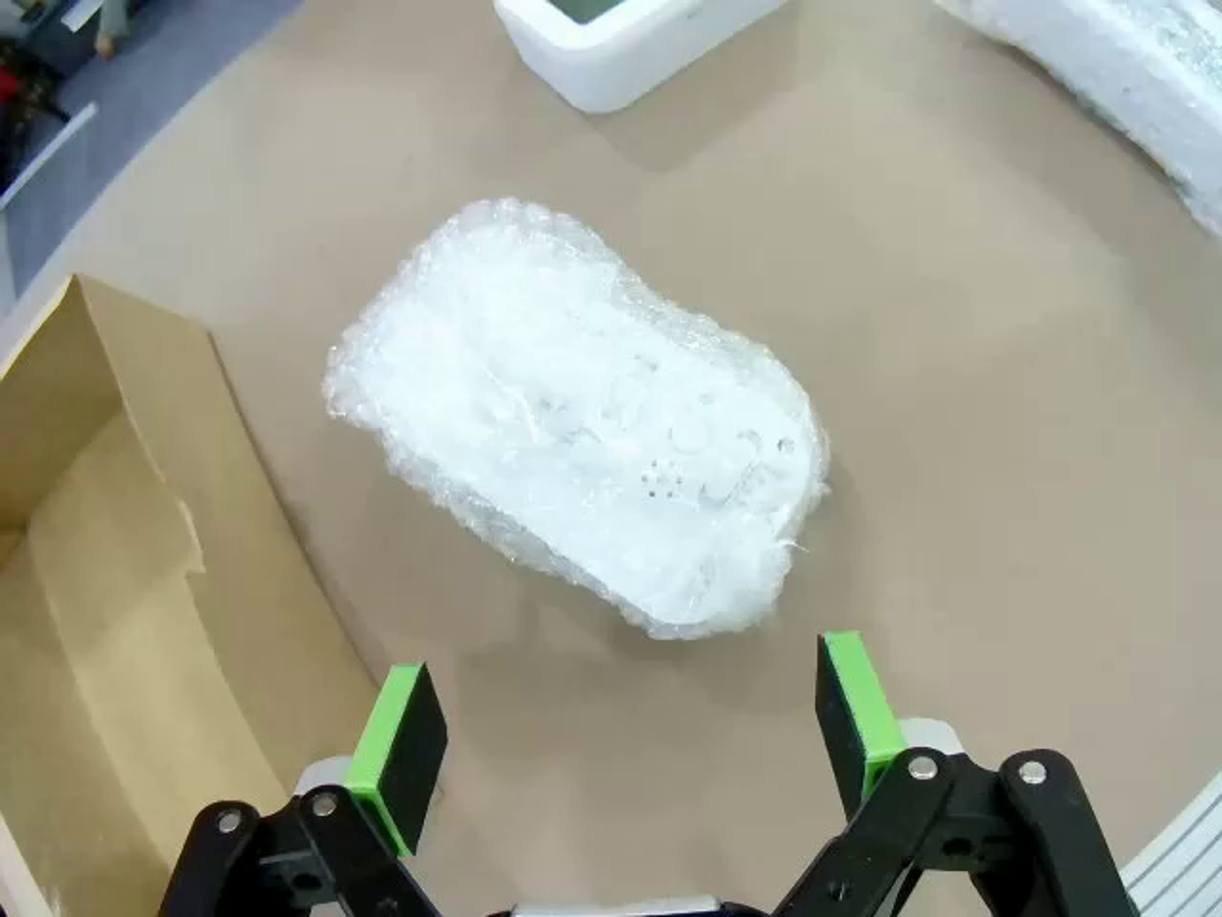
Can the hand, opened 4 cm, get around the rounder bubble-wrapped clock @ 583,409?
No.
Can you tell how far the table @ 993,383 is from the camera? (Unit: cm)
Looks like 23.3 cm.
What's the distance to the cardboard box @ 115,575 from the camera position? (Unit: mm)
284 mm or so.
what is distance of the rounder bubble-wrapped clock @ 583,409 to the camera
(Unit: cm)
Maybe 19.2 cm.
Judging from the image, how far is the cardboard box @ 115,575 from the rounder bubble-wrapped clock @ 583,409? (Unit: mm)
270 mm or so.
